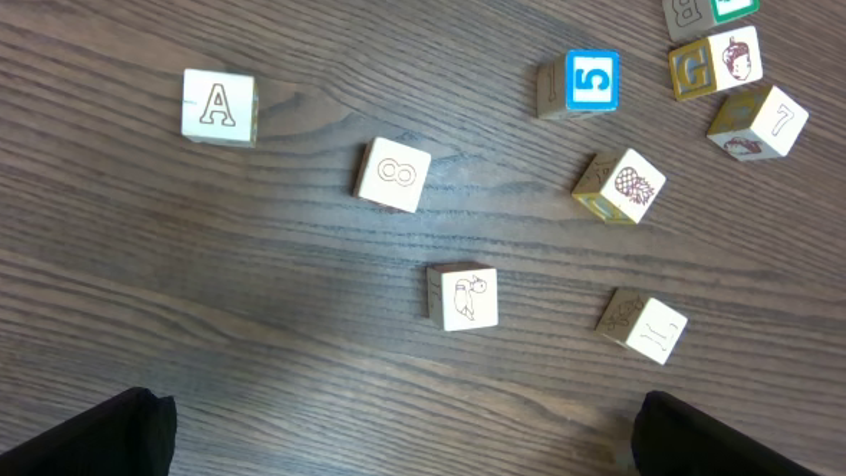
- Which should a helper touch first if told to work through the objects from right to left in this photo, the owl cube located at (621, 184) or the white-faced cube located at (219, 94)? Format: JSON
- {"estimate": "the owl cube"}
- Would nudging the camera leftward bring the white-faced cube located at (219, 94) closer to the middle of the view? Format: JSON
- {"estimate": "yes"}
